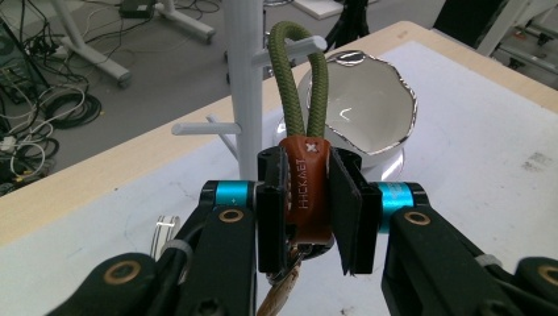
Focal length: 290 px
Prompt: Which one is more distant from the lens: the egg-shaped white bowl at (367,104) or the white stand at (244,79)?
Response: egg-shaped white bowl

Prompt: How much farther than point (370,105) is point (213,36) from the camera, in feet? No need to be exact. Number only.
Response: 5

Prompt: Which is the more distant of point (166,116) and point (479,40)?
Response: point (479,40)

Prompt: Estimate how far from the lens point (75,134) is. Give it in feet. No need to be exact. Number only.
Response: 4

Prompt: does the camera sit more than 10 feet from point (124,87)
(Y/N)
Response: N

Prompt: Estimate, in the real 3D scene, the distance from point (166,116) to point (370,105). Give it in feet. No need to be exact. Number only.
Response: 4

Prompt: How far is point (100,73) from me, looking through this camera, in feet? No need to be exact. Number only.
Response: 5

